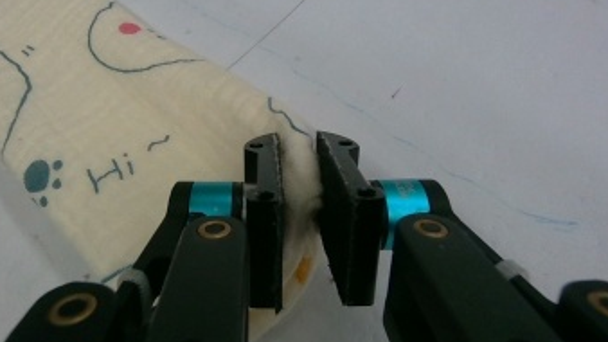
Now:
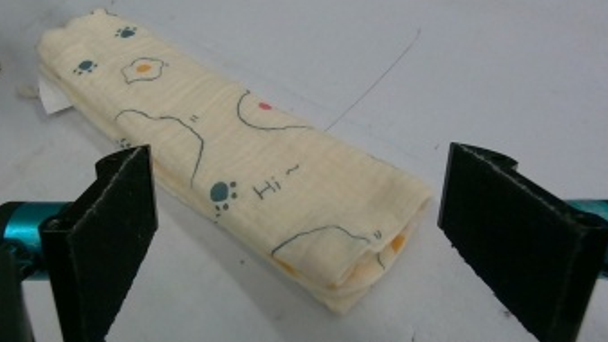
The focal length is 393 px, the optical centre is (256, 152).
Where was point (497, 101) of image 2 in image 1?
[494, 19]
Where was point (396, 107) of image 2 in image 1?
[340, 27]
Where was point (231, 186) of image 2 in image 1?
[54, 168]
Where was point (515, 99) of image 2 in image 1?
[523, 15]
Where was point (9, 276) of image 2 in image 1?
on the gripper
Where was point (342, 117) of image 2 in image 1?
[259, 45]
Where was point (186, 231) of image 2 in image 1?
[19, 223]
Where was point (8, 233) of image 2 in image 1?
on the gripper
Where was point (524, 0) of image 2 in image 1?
out of view
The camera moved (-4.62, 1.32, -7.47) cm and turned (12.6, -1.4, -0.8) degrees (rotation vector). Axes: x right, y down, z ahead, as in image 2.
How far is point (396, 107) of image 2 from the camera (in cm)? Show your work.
Same point in image 1: (340, 27)
Lens distortion: small
Without the rotation = (340, 27) rotated by (-12.6, 1.4, 0.8) degrees = (347, 118)
Disparity in x = 347 - 396 = -49 px
Pixels from centre = 347 - 256 = 91 px
Depth = (focal length · move right - pixels from centre · move ahead) / disparity = (393 · (-4.62) - 91 · (-7.47)) / (-49) = (-1815.66 - (-679.77)) / (-49) = -1135.89 / (-49) = 23.2 cm
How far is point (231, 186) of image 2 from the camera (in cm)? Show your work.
Same point in image 1: (54, 168)
Lens distortion: small
Without the rotation = (54, 168) rotated by (-12.6, 1.4, 0.8) degrees = (59, 253)
Disparity in x = 59 - 231 = -172 px
Pixels from centre = 59 - 256 = -197 px
Depth = (focal length · move right - pixels from centre · move ahead) / disparity = (393 · (-4.62) - (-197) · (-7.47)) / (-172) = (-1815.66 - 1471.59) / (-172) = -3287.25 / (-172) = 19.1 cm
